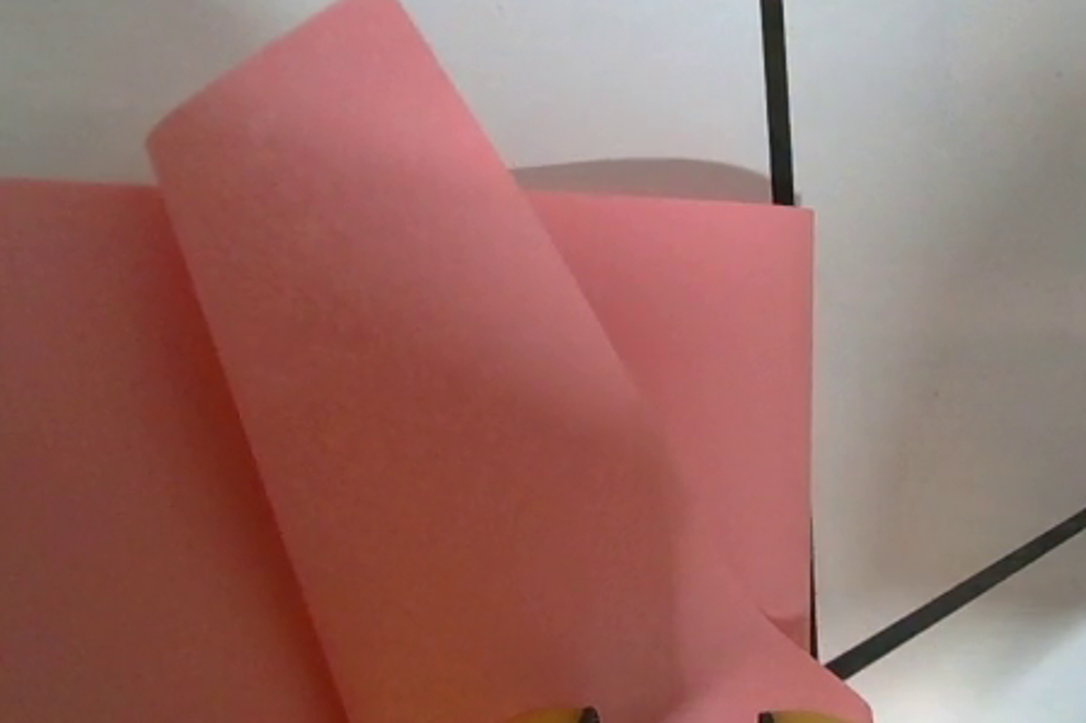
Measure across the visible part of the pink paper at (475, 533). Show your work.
Actual size ≈ 3.6 cm
Endpoints: (320, 637), (651, 418)
Size in the image = √((651 - 320)² + (637 - 418)²) = 397 px
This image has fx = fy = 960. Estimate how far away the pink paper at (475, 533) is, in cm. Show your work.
Distance from the camera = focal length × actual size / size in the image = 960 × 3.6 / 397 = 8.7 cm
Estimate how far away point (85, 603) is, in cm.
6.6
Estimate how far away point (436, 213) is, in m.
0.077
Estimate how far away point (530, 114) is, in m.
0.088
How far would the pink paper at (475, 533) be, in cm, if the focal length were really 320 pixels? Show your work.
Distance from the camera = focal length × actual size / size in the image = 320 × 3.6 / 397 = 2.9 cm
